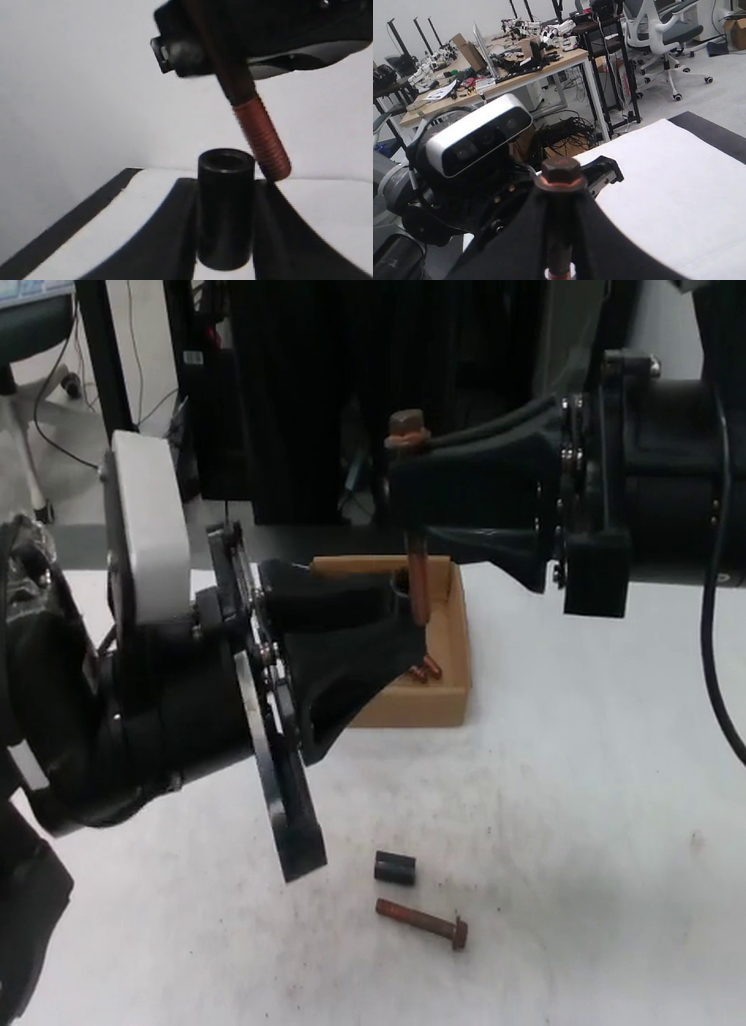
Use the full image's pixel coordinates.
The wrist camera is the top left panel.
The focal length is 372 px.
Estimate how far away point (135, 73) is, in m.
0.738
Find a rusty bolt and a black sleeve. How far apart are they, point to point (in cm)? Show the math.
Rusty bolt: at (228, 71), depth: about 10.1 cm
Black sleeve: at (226, 208), depth: about 10.7 cm
Gap in the image plane: about 3.9 cm
Depth gap = 10.7 - 10.1 = 0.6 cm
Straight-line distance = sqrt(gap in the image plane^2 + depth gap^2) = sqrt(3.9^2 + 0.6^2) = 3.9 cm
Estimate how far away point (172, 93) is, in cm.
73.2
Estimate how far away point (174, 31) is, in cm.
10.1
